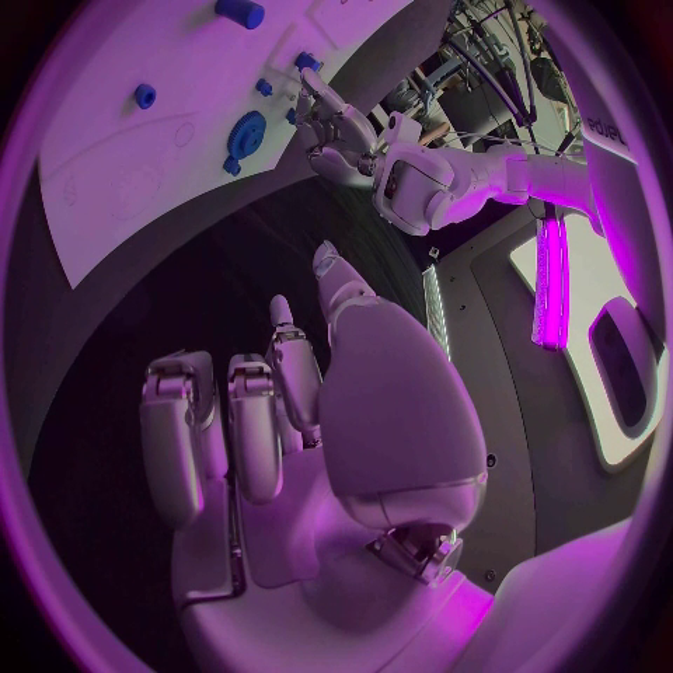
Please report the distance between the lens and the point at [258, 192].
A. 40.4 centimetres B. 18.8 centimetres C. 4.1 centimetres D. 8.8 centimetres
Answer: A
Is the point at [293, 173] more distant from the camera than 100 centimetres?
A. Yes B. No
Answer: B
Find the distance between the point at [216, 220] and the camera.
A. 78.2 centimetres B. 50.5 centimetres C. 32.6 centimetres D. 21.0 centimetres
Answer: C
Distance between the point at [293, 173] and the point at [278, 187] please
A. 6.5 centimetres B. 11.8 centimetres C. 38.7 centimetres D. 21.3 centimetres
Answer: A
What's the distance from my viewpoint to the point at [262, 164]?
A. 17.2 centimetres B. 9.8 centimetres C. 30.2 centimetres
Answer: C
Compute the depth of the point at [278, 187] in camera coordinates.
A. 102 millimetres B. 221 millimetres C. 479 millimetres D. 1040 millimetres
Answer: C
